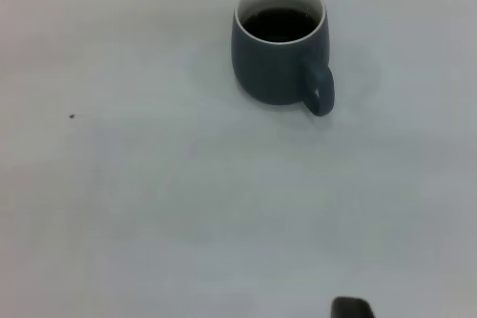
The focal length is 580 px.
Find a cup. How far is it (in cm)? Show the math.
Pixel: (280, 68)
Endpoints: (232, 54), (328, 44)
Size in the image = √((328 − 232)² + (54 − 44)²) = 97 px
Physical size ≈ 8.9 cm
Distance from the camera = focal length × physical size / size in the image = 580 × 8.9 / 97 = 53.2 cm
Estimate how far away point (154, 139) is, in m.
0.554
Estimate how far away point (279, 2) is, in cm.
56.9
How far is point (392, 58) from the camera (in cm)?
60.3
